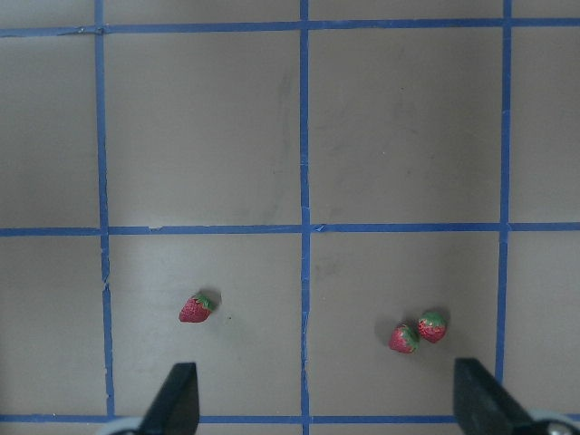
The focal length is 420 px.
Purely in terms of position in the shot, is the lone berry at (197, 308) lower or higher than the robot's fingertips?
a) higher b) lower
a)
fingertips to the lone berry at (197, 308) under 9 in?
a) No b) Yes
a)
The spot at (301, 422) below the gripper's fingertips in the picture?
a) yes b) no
a)
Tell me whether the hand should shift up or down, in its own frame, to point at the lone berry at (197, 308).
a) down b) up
a)
